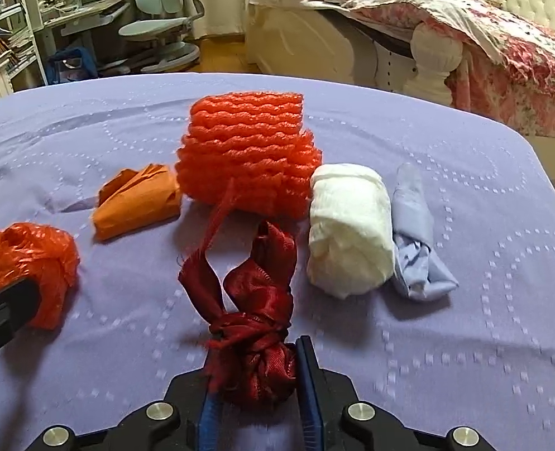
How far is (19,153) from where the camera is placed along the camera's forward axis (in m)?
0.26

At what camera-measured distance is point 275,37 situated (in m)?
1.50

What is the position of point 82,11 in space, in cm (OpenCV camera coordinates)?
(-108.6, -128.0, 146.9)

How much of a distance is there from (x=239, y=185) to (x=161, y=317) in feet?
0.22

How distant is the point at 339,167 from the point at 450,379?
10.2 cm

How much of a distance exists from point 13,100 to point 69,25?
63.53 inches

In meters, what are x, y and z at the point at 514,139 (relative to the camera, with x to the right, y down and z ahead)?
(0.220, -0.086, 0.258)

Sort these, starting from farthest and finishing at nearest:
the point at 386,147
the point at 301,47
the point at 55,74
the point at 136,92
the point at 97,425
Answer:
the point at 55,74 > the point at 301,47 > the point at 136,92 > the point at 386,147 > the point at 97,425

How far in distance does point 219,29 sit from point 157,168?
9.209 ft

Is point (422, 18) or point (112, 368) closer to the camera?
point (112, 368)

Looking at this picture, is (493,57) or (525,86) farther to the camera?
(525,86)

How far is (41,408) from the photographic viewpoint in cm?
10.3

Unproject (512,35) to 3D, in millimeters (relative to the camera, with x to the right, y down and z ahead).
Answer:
(546, -460, 570)

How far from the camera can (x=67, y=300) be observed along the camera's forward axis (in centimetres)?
14.3

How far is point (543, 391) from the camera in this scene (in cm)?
10.3

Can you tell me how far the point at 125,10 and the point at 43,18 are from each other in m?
0.81

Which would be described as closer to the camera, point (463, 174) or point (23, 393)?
point (23, 393)

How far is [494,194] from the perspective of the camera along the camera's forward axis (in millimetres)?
197

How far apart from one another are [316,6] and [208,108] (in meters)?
0.88

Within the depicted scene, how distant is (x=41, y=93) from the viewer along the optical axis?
390mm

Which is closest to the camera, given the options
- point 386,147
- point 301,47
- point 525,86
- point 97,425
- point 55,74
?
point 97,425

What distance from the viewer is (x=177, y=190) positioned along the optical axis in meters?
0.18

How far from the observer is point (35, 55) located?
1.35 m
